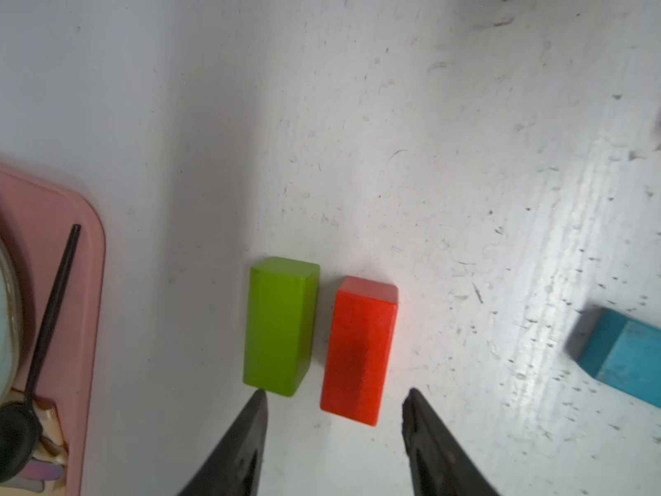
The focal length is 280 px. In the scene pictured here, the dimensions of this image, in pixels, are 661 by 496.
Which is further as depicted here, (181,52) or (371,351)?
(181,52)

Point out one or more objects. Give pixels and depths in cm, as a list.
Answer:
- green brick [280,326]: 14.2 cm
- pink tray [85,258]: 20.4 cm
- red brick [358,350]: 13.4 cm

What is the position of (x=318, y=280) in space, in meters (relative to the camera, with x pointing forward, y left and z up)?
(0.160, 0.007, -0.017)

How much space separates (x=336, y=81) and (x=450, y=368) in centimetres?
15.8

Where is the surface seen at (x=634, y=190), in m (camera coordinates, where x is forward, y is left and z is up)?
(0.122, -0.137, 0.024)

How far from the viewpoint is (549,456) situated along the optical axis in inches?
5.73

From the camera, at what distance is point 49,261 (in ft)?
0.70

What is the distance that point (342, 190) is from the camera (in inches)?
6.08

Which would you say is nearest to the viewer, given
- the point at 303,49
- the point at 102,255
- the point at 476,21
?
the point at 476,21

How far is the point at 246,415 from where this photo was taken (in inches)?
3.20

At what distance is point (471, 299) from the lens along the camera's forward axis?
14.5cm

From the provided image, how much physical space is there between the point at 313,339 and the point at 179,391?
11.1 cm

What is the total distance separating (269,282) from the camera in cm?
14.0

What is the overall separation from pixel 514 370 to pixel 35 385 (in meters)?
0.35

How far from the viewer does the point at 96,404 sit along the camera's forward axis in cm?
22.4

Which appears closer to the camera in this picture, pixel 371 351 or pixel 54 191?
pixel 371 351

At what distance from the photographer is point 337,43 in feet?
0.48

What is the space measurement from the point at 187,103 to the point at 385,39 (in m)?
0.12
